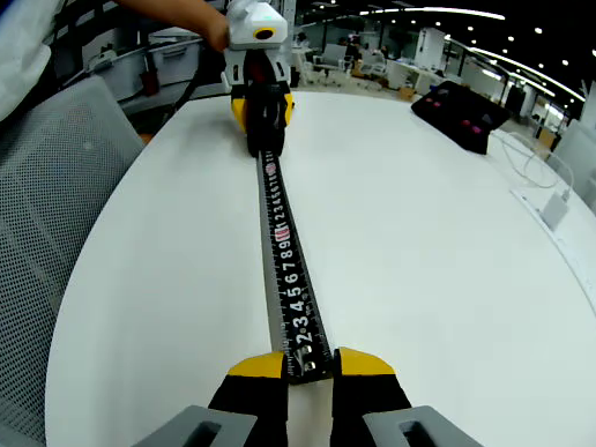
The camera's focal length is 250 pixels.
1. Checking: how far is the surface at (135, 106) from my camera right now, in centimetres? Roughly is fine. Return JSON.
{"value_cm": 88}
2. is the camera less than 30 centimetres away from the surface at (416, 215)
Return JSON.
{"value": true}
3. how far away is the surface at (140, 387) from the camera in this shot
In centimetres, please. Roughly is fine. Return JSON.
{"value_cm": 9}
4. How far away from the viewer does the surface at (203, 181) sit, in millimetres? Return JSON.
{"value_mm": 238}
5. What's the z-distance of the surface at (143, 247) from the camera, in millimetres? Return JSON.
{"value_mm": 167}
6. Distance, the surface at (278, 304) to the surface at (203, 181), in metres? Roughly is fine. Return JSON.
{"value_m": 0.16}
